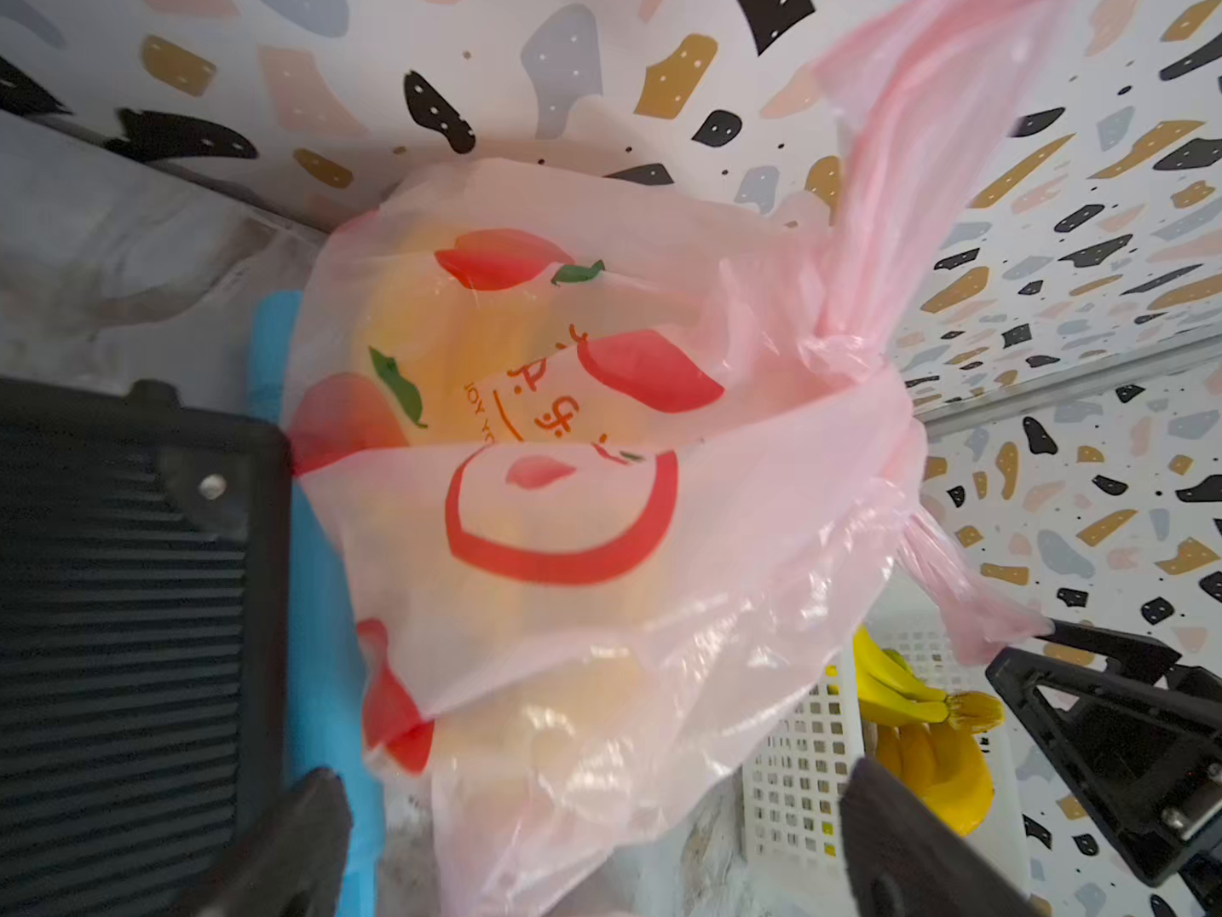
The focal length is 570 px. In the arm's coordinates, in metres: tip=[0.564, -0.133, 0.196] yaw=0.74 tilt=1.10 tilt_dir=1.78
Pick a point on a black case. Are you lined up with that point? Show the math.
Black case: at (38, 603)
Where the gripper would land if lowered straight down: (362, 768)
Offset right in the picture ~ -0.073 m
Offset up in the picture ~ 0.034 m
Picture right, in the arm's axes = (cos(yaw), sin(yaw)) = (cos(0.74), sin(0.74)) = (0.738, 0.674)
Picture up, in the arm's axes = (-sin(yaw), cos(yaw)) = (-0.674, 0.738)
Move = offset right * picture right + offset up * picture up = -0.073 * (0.738, 0.674) + 0.034 * (-0.674, 0.738) = (-0.077, -0.024) m
New position = tip + move = (0.564, -0.133) + (-0.077, -0.024) = (0.487, -0.157) m
Distance to move = sqrt((-0.077)**2 + (-0.024)**2) = 0.081 m
Lined up (within 0.02 m)? 0.081 >= 0.02, so no
